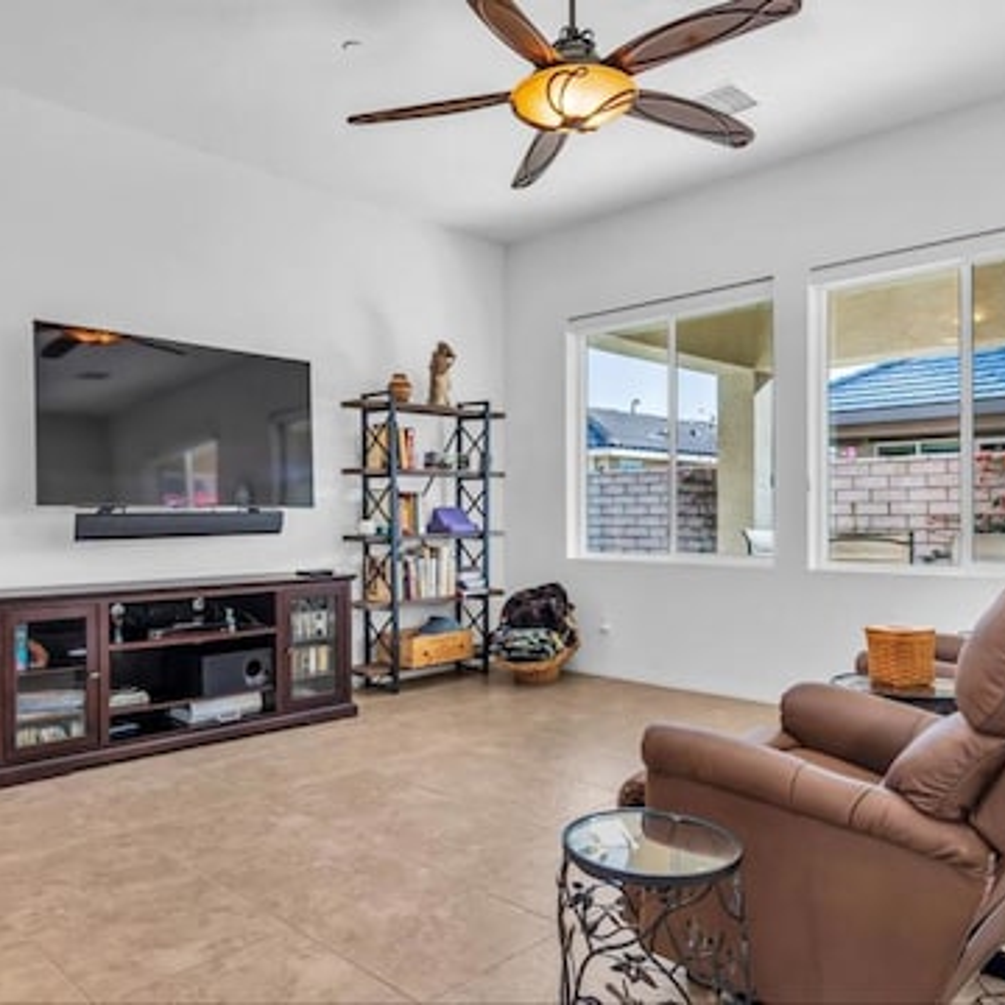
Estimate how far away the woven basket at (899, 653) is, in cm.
282.4
